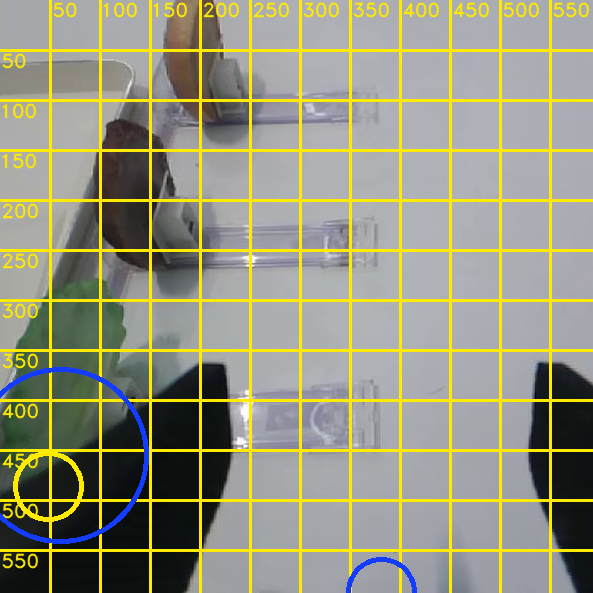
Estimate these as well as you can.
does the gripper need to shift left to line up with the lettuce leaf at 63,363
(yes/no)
Yes.
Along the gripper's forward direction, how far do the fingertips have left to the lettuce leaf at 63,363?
14.1 cm.
